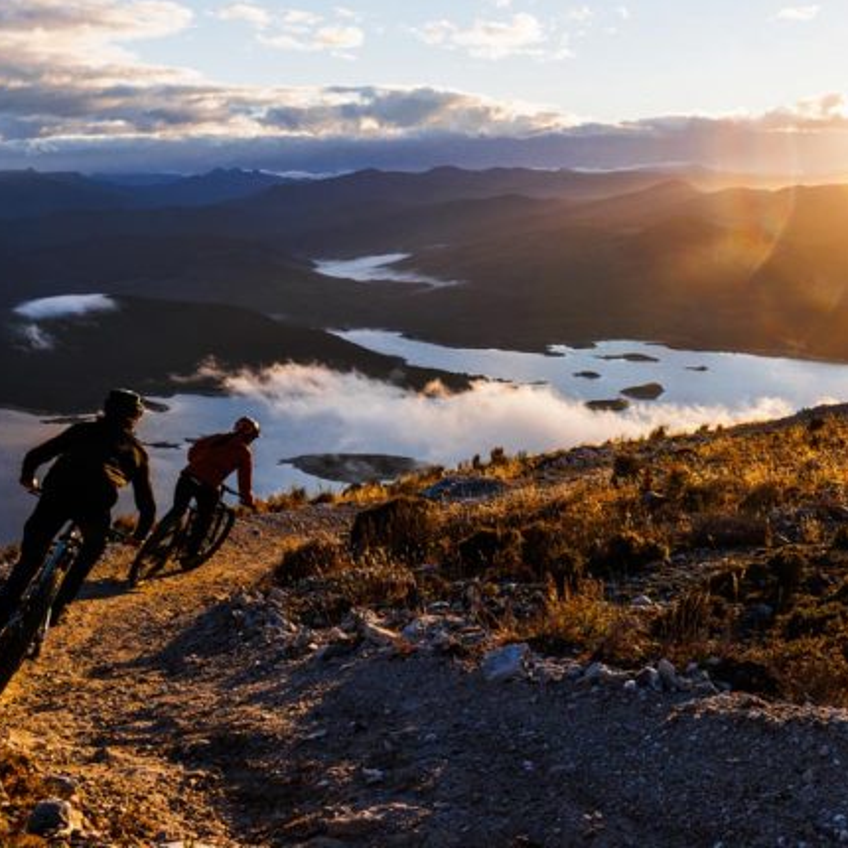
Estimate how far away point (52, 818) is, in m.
5.359
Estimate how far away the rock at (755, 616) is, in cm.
876.6
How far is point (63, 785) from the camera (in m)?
5.988
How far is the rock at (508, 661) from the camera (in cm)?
785.5
